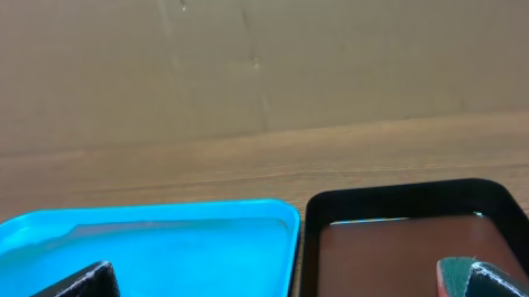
Prompt: Determine the left-right offset of the dark tray @ (416, 191) from the fingertips.
Response: 126 mm to the right

Prompt: Which way and how far, on each of its three axes, should the hand travel to reach the sponge @ (452, 284)?
Response: 126 mm to the right, 141 mm down, 141 mm forward

Prompt: What is the depth gap between the gripper fingertips and the dark tray @ (416, 191), along the approach direction only?
Response: approx. 243 mm

